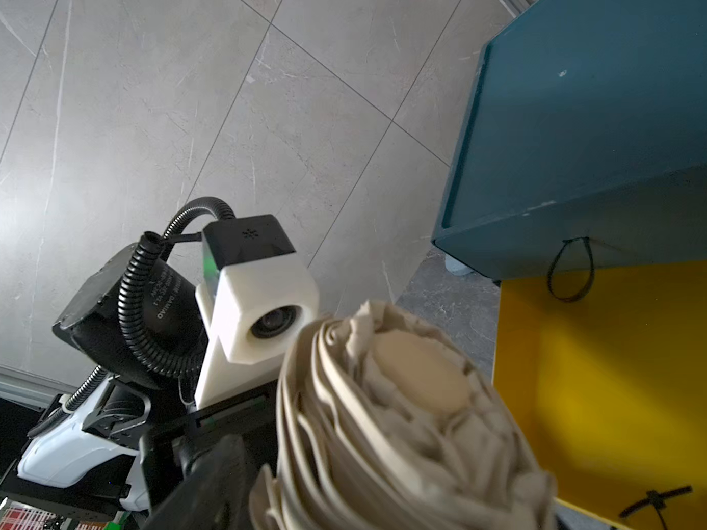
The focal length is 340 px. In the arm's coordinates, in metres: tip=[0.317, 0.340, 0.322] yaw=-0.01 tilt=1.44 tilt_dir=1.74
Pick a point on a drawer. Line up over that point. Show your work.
Drawer: pixel (682, 373)
Spot straight below the gripper: (560, 523)
Error right in the picture: about 0.046 m
Error up in the picture: about 0.094 m
Picture right, in the arm's axes = (cos(yaw), sin(yaw)) = (cos(-0.01), sin(-0.01)) = (1.000, -0.010)
Picture up, in the arm's axes = (-sin(yaw), cos(yaw)) = (0.010, 1.000)
Move = error right * picture right + error up * picture up = 0.046 * (1.000, -0.010) + 0.094 * (0.010, 1.000) = (0.047, 0.094) m
Goal = tip + move = (0.317, 0.340) + (0.047, 0.094) = (0.364, 0.434) m
Distance to move = sqrt(0.047^2 + 0.094^2) = 0.105 m
Lined up before the move (within 0.02 m)? 0.105 >= 0.02, so no
